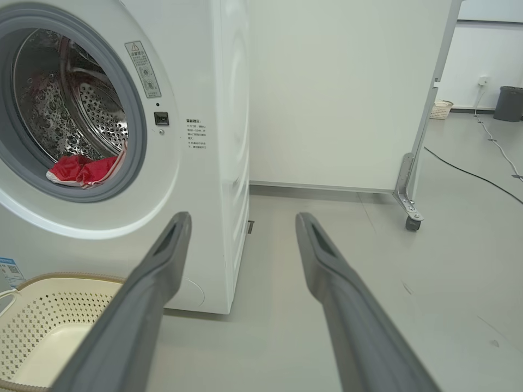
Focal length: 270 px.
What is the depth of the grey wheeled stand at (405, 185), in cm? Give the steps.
Physical size ≈ 25.9 cm
Opposite edges: (402, 160), (411, 230)
Size in the image = √((411 − 402)² + (230 − 160)²) = 71 px
Distance = focal length × physical size / size in the image = 270 × 25.9 / 71 = 98.5 cm
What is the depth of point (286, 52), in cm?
85.8
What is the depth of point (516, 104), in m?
2.233
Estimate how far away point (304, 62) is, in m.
0.864
